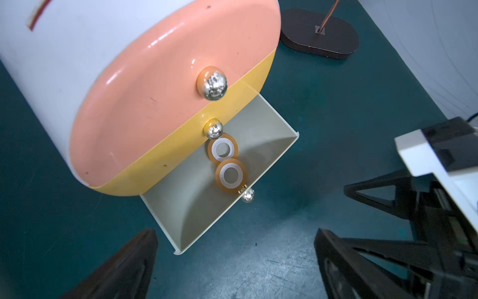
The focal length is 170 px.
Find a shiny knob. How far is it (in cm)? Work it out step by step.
Location: (211, 82)
Opposite edges: (198, 75), (225, 91)
Span in the image = √((225 − 198)² + (91 − 75)²) = 31 px
Real span ≈ 2.1 cm
Distance from the camera = focal length × real span ÷ span in the image = 170 × 2.1 ÷ 31 = 11.5 cm
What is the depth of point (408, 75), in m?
0.433
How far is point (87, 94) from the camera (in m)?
0.079
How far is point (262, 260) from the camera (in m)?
0.276
